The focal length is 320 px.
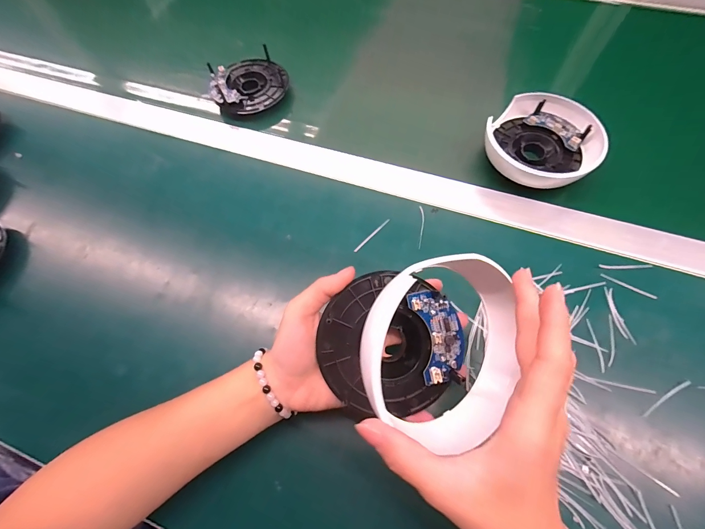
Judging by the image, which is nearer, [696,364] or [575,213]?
[696,364]

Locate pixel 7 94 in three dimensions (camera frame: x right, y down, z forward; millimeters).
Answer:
(-451, -222, 414)

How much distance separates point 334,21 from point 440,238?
46.99 inches

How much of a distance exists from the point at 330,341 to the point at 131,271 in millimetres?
242

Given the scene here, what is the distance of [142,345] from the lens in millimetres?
297

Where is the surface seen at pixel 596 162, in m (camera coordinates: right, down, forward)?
(0.246, -0.103, 0.320)

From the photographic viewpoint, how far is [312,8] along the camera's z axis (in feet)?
3.613

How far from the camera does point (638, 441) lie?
0.248m

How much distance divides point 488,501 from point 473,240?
0.768 ft

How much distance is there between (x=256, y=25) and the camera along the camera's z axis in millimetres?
1062

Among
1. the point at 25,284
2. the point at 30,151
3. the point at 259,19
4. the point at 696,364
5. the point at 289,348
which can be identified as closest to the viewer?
the point at 289,348

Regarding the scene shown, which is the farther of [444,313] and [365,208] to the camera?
[365,208]

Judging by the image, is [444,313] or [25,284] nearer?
[444,313]

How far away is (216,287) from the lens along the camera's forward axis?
32.0 centimetres

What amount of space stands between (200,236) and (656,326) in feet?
1.455

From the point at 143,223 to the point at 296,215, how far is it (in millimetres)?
170

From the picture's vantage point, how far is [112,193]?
0.380m

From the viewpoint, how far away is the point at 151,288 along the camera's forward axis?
320 mm

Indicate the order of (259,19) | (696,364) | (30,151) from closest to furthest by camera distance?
(696,364) → (30,151) → (259,19)

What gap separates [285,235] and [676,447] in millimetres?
375

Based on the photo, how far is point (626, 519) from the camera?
229 millimetres

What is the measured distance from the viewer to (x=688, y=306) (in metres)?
0.288

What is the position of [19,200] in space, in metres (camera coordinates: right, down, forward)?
(-0.408, -0.077, 0.388)
